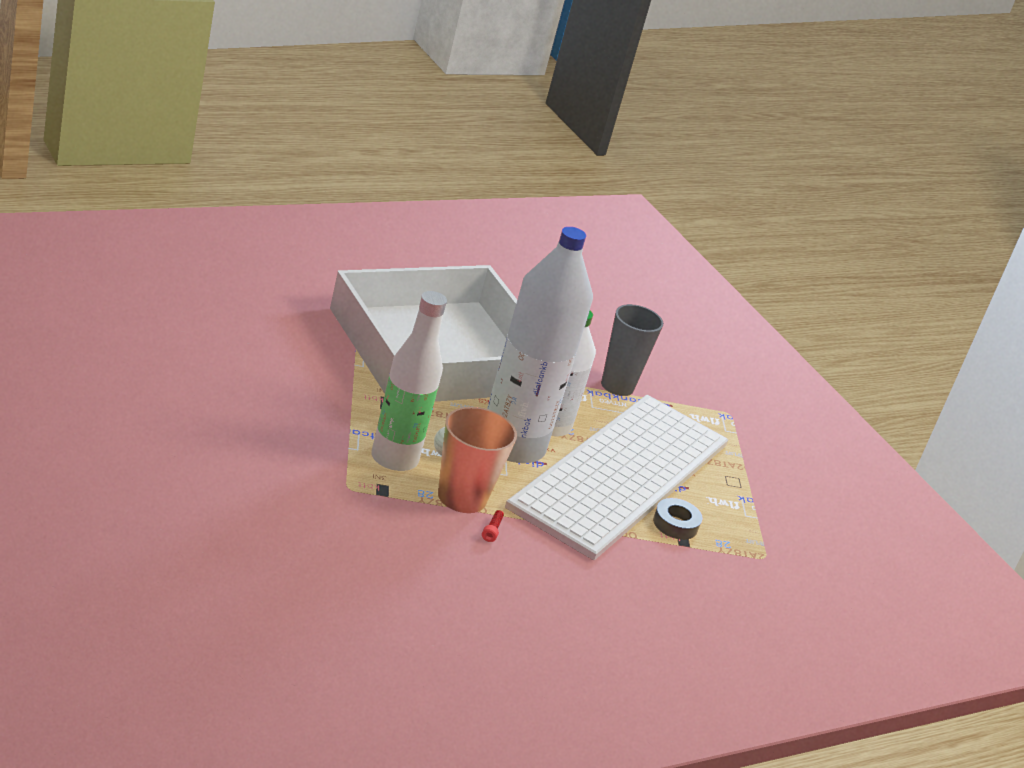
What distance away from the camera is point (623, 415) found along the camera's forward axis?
233.8 centimetres

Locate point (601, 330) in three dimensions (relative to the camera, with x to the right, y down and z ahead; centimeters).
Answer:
(12.9, -7.7, 254.0)

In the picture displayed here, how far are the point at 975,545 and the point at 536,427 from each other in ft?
2.00

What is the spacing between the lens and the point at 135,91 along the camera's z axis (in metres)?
4.15

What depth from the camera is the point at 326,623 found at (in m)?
1.89

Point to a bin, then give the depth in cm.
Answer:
(461,328), 244.6 cm

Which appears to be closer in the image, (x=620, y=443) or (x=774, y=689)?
(x=774, y=689)

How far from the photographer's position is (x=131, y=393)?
2.15 meters

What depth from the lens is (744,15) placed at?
6089 mm

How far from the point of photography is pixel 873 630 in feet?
6.90

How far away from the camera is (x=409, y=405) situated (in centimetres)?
208.9

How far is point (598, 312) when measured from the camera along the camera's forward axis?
2581mm

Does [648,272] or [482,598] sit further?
[648,272]

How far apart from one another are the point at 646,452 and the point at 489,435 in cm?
25.5

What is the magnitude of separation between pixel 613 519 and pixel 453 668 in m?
0.35

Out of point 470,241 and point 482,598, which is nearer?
point 482,598

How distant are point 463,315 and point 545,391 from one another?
35.3cm

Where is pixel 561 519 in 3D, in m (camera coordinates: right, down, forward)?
(0.059, 0.162, 2.109)
